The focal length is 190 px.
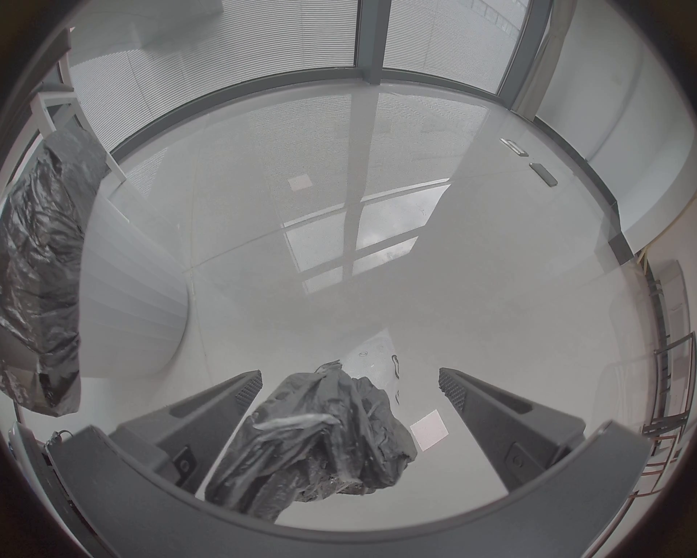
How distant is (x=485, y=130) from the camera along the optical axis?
53.8 cm

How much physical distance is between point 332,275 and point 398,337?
112 mm

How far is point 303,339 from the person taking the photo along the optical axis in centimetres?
20.8

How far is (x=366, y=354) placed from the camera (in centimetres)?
20.3

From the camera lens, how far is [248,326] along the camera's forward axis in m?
0.210

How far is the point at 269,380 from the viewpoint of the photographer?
18.7 centimetres

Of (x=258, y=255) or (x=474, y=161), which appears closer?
(x=258, y=255)

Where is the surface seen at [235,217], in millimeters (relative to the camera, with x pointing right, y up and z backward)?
(-190, 104, -280)

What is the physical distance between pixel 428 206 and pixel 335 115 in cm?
44.0

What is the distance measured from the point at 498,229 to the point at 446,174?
0.162 meters

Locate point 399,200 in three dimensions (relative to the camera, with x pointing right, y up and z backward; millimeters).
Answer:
(90, 137, -306)

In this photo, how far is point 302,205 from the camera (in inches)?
11.54

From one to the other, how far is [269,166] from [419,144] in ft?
1.217

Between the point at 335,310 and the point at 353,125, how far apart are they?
0.507 m

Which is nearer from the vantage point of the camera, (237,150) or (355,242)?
(355,242)

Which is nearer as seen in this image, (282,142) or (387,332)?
(387,332)

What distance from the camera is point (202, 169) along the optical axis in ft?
1.135

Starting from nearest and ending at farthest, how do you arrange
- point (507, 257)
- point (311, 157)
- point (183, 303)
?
1. point (183, 303)
2. point (507, 257)
3. point (311, 157)

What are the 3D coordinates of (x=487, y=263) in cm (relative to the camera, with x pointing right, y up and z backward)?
(22.6, 2.5, -26.2)

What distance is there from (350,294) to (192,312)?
0.729 ft

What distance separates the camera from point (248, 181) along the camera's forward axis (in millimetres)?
319

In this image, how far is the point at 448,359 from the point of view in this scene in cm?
20.2

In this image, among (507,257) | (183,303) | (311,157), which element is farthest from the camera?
(311,157)
